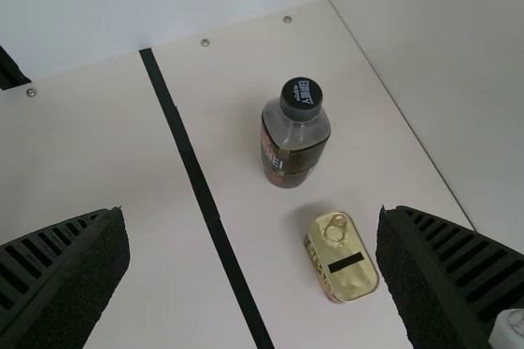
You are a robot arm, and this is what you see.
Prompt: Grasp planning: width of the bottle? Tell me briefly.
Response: Around 7.2cm, I'd say.

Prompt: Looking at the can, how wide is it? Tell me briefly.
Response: The can: about 6.1cm.

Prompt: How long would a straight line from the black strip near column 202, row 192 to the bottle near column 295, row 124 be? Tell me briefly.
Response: About 17.6cm apart.

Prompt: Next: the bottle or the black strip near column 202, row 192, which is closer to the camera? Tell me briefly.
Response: Closer: the bottle

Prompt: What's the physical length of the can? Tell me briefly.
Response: Around 9.9cm, longest side.

